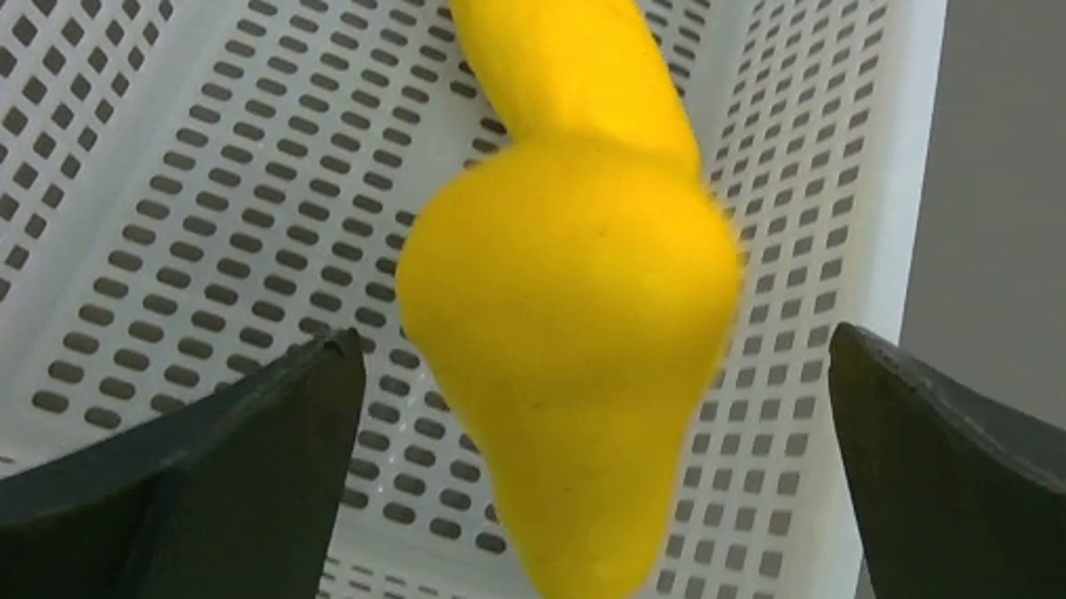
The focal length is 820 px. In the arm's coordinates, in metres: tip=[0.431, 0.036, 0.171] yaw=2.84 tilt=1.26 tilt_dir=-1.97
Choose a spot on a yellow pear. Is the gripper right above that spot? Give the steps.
Yellow pear: pixel (577, 345)
Where the gripper would land: (520, 408)
Gap right in the image ≈ 0.011 m
Gap up in the image ≈ 0.014 m
Image right, in the arm's axes = (cos(yaw), sin(yaw)) = (cos(2.84), sin(2.84)) = (-0.955, 0.297)
Image up, in the arm's axes = (-sin(yaw), cos(yaw)) = (-0.297, -0.955)
Move = gap right × image right + gap up × image up = 0.011 × (-0.955, 0.297) + 0.014 × (-0.297, -0.955) = (-0.015, -0.010) m
Goal = tip + move = (0.431, 0.036) + (-0.015, -0.010) = (0.416, 0.026) m
Distance to move = √((-0.015)² + (-0.010)²) = 0.018 m
Lined up (within 0.02 m)? 0.018 < 0.02, so yes
